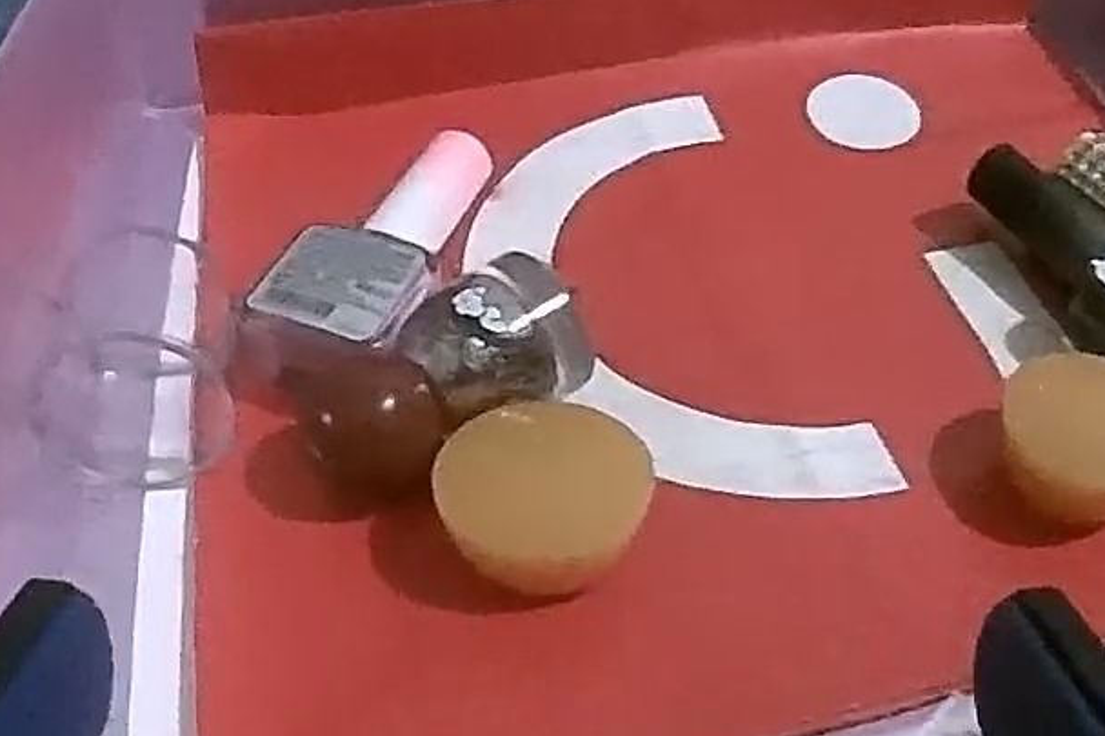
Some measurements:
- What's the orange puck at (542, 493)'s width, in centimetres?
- 3.8 cm
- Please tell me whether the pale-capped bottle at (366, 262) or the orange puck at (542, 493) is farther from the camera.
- the pale-capped bottle
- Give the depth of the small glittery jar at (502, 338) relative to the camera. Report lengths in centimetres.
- 20.6 cm
